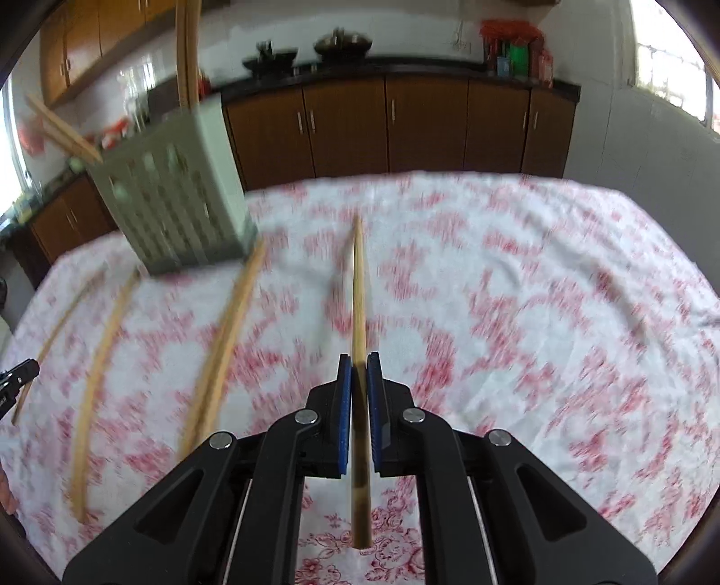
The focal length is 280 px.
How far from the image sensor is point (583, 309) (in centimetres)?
16.2

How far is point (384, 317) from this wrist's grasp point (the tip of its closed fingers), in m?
0.054

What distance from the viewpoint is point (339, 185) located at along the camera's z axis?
316 mm

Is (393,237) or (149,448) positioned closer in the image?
(149,448)

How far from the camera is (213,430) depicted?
126mm

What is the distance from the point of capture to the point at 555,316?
6.41 inches

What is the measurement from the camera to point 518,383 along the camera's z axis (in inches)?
5.27

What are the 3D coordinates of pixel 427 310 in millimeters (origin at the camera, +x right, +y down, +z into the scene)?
(44, 12, 178)

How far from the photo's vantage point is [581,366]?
132mm

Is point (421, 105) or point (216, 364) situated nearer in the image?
point (216, 364)

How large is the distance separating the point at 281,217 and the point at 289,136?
108.0 cm

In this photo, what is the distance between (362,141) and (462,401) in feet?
4.213

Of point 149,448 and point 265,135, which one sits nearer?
point 149,448

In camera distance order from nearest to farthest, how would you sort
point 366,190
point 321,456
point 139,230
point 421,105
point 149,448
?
point 321,456 → point 149,448 → point 139,230 → point 366,190 → point 421,105

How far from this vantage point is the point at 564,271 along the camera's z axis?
0.640 ft

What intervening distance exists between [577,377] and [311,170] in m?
1.347

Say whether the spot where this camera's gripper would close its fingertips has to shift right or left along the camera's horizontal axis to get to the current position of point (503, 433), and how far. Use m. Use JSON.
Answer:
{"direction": "right", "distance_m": 0.038}

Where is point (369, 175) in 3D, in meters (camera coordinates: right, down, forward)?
(0.046, -0.579, 1.300)

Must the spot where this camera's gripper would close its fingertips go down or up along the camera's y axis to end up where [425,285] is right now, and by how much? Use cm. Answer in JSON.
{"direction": "up", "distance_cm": 4.1}

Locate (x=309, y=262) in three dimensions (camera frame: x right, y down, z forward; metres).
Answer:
(-0.041, -0.024, 0.221)

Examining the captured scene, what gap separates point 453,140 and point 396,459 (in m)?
1.432

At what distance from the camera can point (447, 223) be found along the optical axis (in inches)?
9.81

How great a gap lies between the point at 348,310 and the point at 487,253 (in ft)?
0.422

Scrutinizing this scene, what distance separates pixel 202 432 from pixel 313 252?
0.535 feet

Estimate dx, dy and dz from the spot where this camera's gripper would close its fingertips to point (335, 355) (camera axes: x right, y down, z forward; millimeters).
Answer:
(-15, 1, 30)

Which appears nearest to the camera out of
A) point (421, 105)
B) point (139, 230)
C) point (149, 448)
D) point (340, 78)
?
point (149, 448)

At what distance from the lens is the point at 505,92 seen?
958mm
